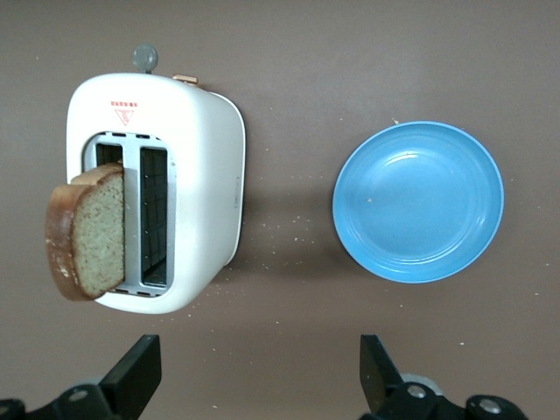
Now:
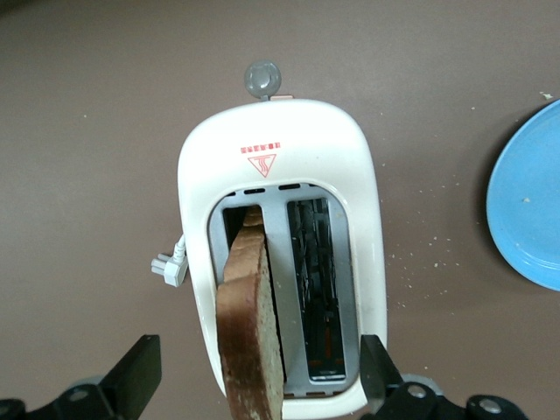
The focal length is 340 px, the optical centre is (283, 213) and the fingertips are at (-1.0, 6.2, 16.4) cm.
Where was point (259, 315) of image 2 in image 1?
[84, 210]
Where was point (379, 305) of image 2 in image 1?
[192, 234]
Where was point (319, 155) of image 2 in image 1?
[164, 118]
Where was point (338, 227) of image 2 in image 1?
[172, 172]
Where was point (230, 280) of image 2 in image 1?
[73, 184]
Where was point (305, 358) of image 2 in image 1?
[140, 266]
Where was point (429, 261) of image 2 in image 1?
[291, 235]
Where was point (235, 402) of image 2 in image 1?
[51, 258]
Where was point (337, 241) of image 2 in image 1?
[171, 182]
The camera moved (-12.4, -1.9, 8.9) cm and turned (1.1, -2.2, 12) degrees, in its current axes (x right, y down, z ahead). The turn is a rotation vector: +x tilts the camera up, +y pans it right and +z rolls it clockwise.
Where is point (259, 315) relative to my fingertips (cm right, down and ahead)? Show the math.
Match in image 1: (84, 210)
Lens distortion: small
Without the rotation = (84, 210) rotated by (-1.1, 2.2, -12) degrees = (105, 256)
Shift in x = 105 - 259 = -154 px
Pixels from centre = 105 - 283 = -178 px
Depth = (focal length * move right - pixels from centre * move ahead) / shift = (340 * (-12.4) - (-178) * 8.9) / (-154) = (-4216 - (-1584.2)) / (-154) = -2631.8 / (-154) = 17.1 cm
Right of the camera = (x - centre x) * depth / focal length = (259 - 283) * 17.1 / 340 = -1.2 cm
Down from the camera = (y - centre y) * depth / focal length = (315 - 213) * 17.1 / 340 = 5.1 cm
From the fingertips = (right, down, depth) - fingertips = (-1.2, 5.1, 17.1) - (-1.0, 6.2, 16.4) = (-0.2, -1.1, 0.7) cm
Is that point where the fingertips would close? maybe
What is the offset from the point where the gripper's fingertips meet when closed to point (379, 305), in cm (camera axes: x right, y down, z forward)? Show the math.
Match in image 1: (192, 234)
Lens distortion: small
Without the rotation = (192, 234) rotated by (-1.1, 2.2, -12) degrees = (213, 257)
Shift in x = 213 - 379 = -166 px
Pixels from centre = 213 - 283 = -70 px
Depth = (focal length * move right - pixels from centre * move ahead) / shift = (340 * (-12.4) - (-70) * 8.9) / (-166) = (-4216 - (-623)) / (-166) = -3593 / (-166) = 21.6 cm
Right of the camera = (x - centre x) * depth / focal length = (379 - 283) * 21.6 / 340 = 6.1 cm
Down from the camera = (y - centre y) * depth / focal length = (305 - 213) * 21.6 / 340 = 5.8 cm
From the fingertips = (right, down, depth) - fingertips = (6.1, 5.8, 21.6) - (-1.0, 6.2, 16.4) = (7.1, -0.4, 5.2) cm
Is that point where the fingertips would close? no
